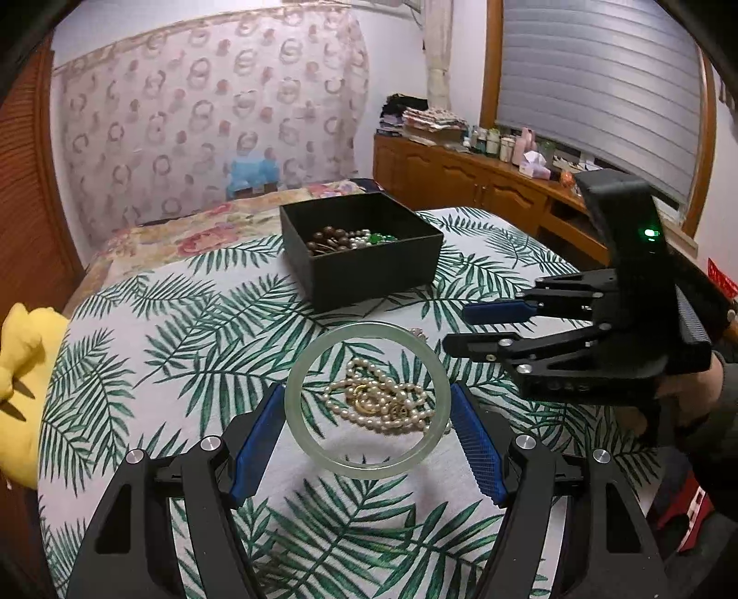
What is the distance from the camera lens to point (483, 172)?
49.57 inches

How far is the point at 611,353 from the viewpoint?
10.0cm

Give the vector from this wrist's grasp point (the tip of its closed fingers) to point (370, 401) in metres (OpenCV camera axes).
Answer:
(0.001, 0.023, 0.050)

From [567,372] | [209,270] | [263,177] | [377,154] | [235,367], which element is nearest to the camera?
[567,372]

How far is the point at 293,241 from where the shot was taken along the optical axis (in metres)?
0.253

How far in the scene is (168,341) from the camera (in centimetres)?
20.5

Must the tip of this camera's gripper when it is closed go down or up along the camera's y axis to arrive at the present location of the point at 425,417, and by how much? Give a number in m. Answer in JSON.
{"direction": "down", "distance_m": 0.033}

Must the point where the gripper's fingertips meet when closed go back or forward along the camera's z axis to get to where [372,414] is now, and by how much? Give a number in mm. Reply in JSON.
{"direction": "forward", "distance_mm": 44}

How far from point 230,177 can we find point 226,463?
210.1 cm

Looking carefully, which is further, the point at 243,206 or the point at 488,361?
the point at 243,206

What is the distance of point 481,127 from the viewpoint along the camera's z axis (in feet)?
4.866

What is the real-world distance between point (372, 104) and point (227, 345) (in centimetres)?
228.9

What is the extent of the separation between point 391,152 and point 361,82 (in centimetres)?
63.2

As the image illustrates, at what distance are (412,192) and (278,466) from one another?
195.9cm

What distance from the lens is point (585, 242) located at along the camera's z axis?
0.896 metres

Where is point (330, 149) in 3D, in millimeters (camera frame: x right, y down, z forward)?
(-290, -1224, 1850)

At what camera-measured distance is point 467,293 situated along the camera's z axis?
27.8cm

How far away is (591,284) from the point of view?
0.152m

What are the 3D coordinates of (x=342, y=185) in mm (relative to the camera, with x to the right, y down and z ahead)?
(-139, -680, 1400)

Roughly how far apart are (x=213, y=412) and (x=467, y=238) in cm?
36.6

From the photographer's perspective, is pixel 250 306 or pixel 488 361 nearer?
pixel 488 361

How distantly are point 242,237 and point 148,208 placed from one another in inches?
49.03

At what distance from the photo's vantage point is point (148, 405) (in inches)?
6.18

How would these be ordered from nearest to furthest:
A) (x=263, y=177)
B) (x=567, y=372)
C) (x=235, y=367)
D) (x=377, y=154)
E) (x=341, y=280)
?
1. (x=567, y=372)
2. (x=235, y=367)
3. (x=341, y=280)
4. (x=263, y=177)
5. (x=377, y=154)

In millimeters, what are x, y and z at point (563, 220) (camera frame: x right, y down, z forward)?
(851, -410, 979)

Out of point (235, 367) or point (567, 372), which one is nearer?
point (567, 372)

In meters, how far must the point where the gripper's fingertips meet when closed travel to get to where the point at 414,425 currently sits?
0.062
